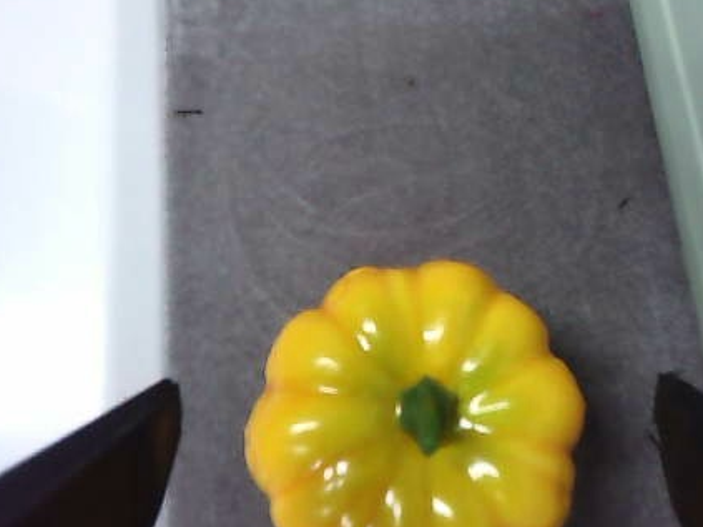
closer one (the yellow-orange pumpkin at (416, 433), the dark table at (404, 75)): The yellow-orange pumpkin.
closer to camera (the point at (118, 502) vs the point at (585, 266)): The point at (118, 502).
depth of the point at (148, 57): 25.5 cm.
